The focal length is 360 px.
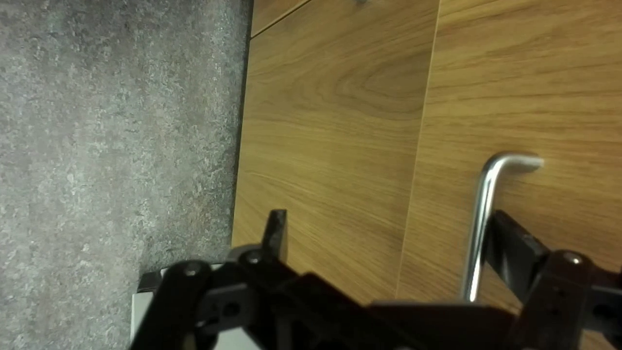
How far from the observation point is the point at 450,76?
8.08 inches

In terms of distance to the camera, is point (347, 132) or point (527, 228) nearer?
point (527, 228)

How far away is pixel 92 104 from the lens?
29.21 inches

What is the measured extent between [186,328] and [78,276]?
0.858 m

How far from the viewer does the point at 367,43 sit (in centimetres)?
34.3

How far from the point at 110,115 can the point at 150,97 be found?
0.297 ft

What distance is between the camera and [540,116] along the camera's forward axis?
6.27 inches

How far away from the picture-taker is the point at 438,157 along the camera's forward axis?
0.211 m

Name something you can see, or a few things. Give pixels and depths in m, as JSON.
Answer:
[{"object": "silver bar handle", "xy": [481, 218], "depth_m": 0.154}]

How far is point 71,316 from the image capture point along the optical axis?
2.559 feet

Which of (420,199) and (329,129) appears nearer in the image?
(420,199)

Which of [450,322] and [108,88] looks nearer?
[450,322]

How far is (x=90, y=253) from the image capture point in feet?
2.552

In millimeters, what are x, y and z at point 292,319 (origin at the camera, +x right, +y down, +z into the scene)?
(-5, 37, 91)

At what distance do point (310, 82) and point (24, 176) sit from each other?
0.635m

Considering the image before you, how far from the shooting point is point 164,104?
0.798 meters

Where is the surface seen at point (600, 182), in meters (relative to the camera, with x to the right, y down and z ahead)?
(0.112, 0.003, 0.138)

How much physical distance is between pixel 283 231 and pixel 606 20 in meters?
0.150
